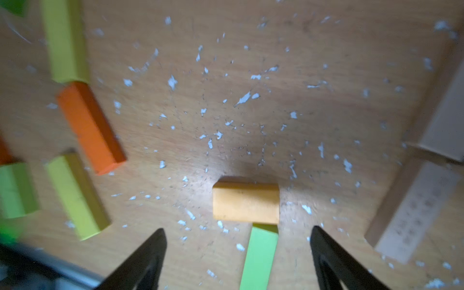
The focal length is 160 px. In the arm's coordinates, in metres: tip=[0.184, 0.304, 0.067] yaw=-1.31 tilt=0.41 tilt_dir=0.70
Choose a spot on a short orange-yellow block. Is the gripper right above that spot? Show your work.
Short orange-yellow block: at (245, 202)
Going straight down, the gripper lands at: (245, 200)
Error right in the picture ≈ 0.001 m
Error up in the picture ≈ -0.001 m
Picture right, in the arm's axes = (cos(yaw), sin(yaw)) = (cos(-1.31), sin(-1.31)) = (0.258, -0.966)
Picture up, in the arm's axes = (-sin(yaw), cos(yaw)) = (0.966, 0.258)
Move = error right · picture right + error up · picture up = 0.001 · (0.258, -0.966) + (-0.001) · (0.966, 0.258) = (-0.001, -0.001) m
Target = tip + move = (0.184, 0.304) + (-0.001, -0.001) = (0.183, 0.303) m
Distance to move = √((-0.001)² + (-0.001)²) = 0.001 m
Lined up (within 0.02 m)? 0.001 < 0.02, so yes
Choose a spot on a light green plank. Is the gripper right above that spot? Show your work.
Light green plank: at (260, 256)
Going straight down, the gripper lands at: (245, 200)
Error right in the picture ≈ 0.013 m
Error up in the picture ≈ -0.051 m
Picture right, in the arm's axes = (cos(yaw), sin(yaw)) = (cos(-1.31), sin(-1.31)) = (0.258, -0.966)
Picture up, in the arm's axes = (-sin(yaw), cos(yaw)) = (0.966, 0.258)
Move = error right · picture right + error up · picture up = 0.013 · (0.258, -0.966) + (-0.051) · (0.966, 0.258) = (-0.046, -0.026) m
Target = tip + move = (0.184, 0.304) + (-0.046, -0.026) = (0.138, 0.278) m
Distance to move = √((-0.046)² + (-0.026)²) = 0.053 m
Lined up (within 0.02 m)? 0.053 ≥ 0.02, so no
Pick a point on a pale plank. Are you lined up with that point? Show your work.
Pale plank: at (414, 213)
Going straight down, the gripper lands at: (245, 200)
Error right in the picture ≈ 0.127 m
Error up in the picture ≈ 0.000 m
Picture right, in the arm's axes = (cos(yaw), sin(yaw)) = (cos(-1.31), sin(-1.31)) = (0.258, -0.966)
Picture up, in the arm's axes = (-sin(yaw), cos(yaw)) = (0.966, 0.258)
Move = error right · picture right + error up · picture up = 0.127 · (0.258, -0.966) + 0.000 · (0.966, 0.258) = (0.033, -0.123) m
Target = tip + move = (0.184, 0.304) + (0.033, -0.123) = (0.217, 0.181) m
Distance to move = √(0.033² + (-0.123)²) = 0.127 m
Lined up (within 0.02 m)? 0.127 ≥ 0.02, so no
